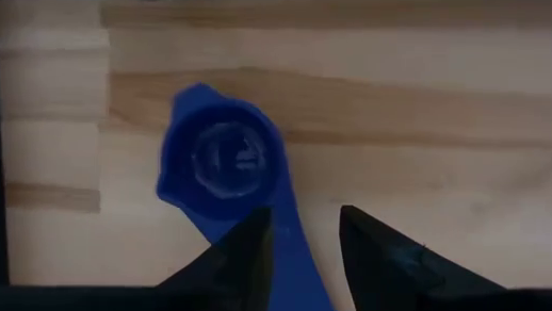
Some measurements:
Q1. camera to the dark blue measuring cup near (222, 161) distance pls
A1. Around 160 mm.

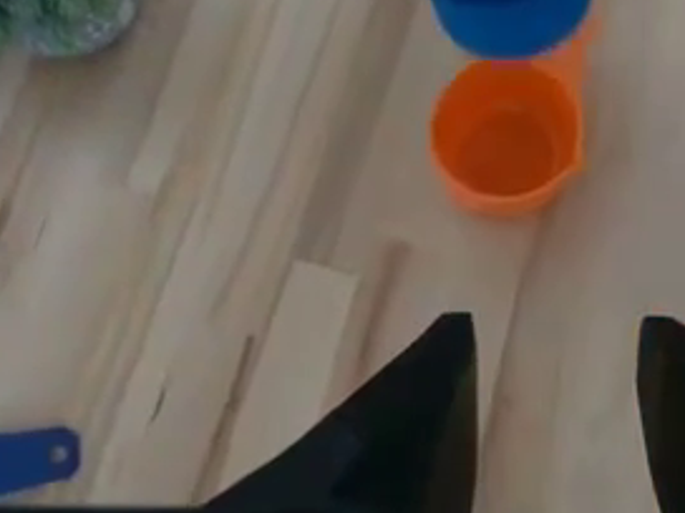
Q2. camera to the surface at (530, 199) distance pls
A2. Around 447 mm.

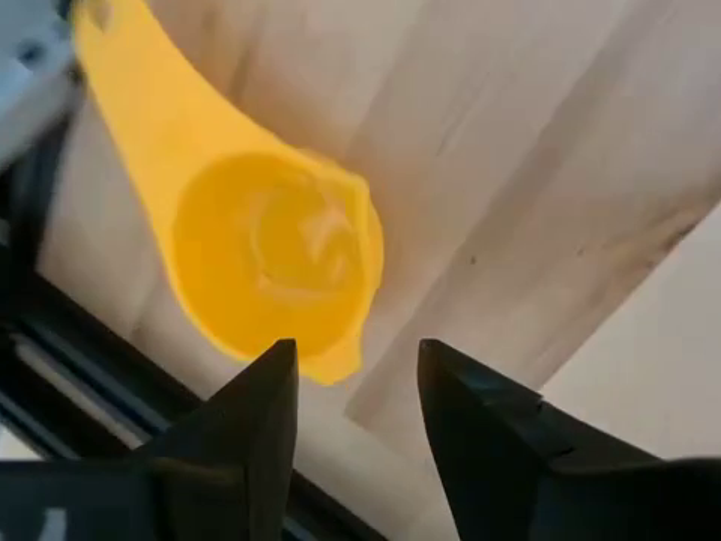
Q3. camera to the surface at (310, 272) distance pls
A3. Around 151 mm.

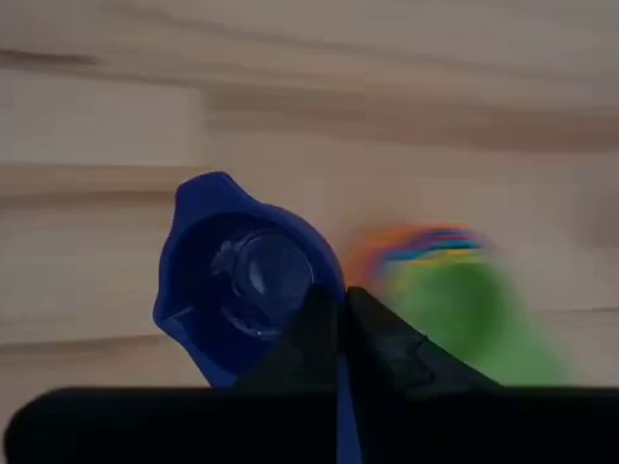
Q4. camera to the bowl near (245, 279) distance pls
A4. Around 132 mm.

